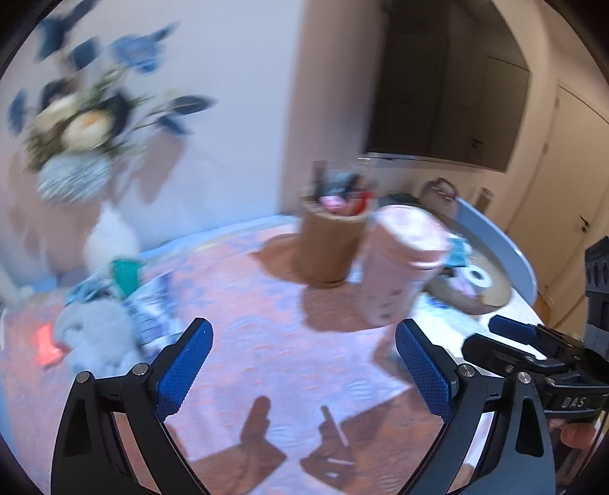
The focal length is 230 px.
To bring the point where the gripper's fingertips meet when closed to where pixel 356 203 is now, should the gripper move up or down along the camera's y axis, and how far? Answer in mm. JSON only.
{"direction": "up", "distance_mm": 93}

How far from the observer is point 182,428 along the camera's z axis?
0.537 ft

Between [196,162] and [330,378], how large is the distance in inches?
13.80

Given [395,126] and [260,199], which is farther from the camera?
[260,199]

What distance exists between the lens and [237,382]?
215 mm

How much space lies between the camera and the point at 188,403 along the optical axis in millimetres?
185

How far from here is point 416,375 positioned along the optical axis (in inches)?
3.15

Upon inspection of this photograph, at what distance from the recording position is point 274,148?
0.365 m

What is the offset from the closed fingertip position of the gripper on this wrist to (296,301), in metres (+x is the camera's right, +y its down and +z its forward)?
(-0.006, 0.026, 0.172)

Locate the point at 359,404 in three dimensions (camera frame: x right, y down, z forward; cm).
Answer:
(6.3, 16.1, 20.8)

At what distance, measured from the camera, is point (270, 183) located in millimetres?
409

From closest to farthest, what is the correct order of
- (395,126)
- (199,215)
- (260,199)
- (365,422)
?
(365,422)
(395,126)
(199,215)
(260,199)

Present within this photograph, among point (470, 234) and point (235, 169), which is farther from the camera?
point (470, 234)

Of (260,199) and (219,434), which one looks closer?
(219,434)

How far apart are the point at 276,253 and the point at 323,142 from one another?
0.740 ft

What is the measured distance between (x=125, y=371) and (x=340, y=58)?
53.5cm

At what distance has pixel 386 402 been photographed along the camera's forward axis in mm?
209

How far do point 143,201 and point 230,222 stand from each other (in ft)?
0.556

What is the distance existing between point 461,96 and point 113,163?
0.655 m

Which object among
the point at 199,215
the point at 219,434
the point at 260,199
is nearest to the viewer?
the point at 219,434

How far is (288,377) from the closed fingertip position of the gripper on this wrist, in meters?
0.137

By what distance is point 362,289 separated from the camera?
0.270 meters

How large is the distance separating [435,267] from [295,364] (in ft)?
0.582

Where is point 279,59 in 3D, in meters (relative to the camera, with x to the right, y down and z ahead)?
(-0.032, -0.293, 0.257)

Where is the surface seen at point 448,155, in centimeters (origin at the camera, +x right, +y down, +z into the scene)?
(34.7, -23.4, 43.1)

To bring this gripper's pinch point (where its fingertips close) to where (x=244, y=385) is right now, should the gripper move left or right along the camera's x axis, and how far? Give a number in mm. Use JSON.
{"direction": "left", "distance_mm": 59}

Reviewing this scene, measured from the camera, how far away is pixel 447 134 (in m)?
0.381
